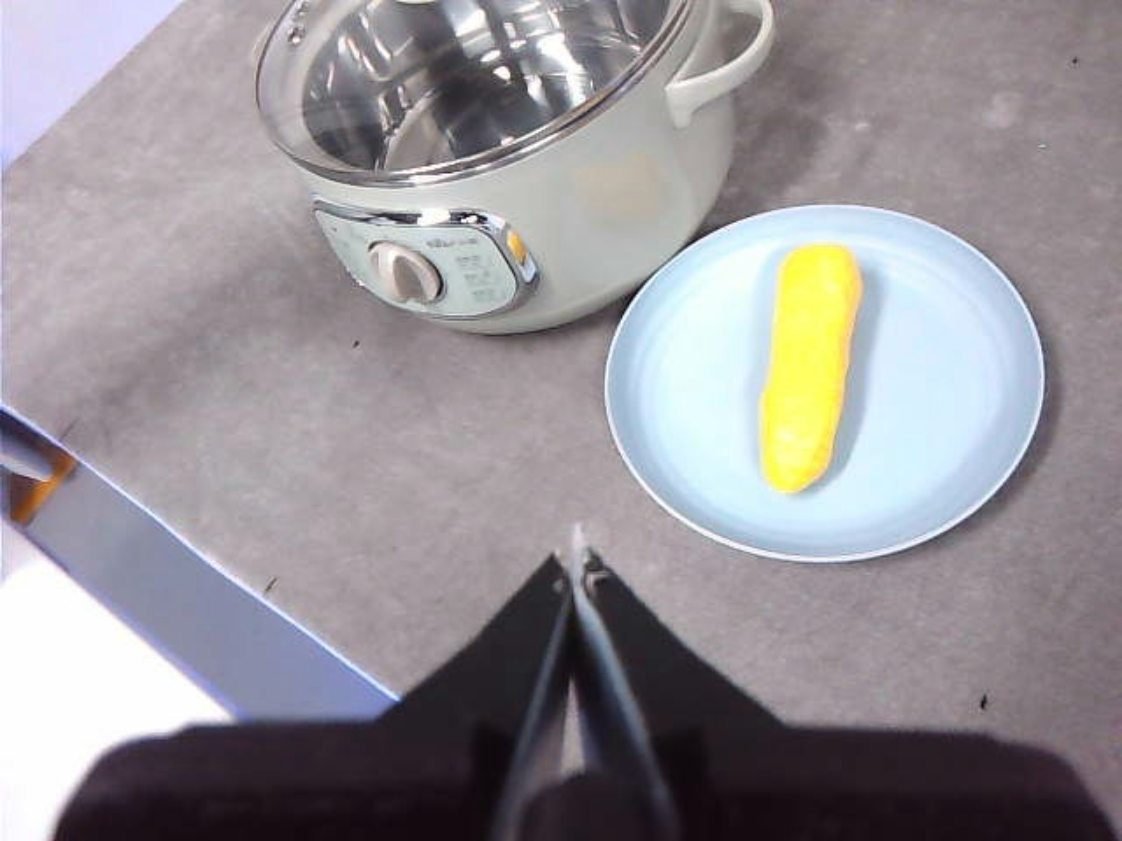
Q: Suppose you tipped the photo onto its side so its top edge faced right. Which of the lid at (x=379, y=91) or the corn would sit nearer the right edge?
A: the lid
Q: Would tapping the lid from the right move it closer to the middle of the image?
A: no
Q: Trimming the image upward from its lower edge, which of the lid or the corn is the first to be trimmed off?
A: the corn
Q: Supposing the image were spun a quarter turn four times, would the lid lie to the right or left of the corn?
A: left
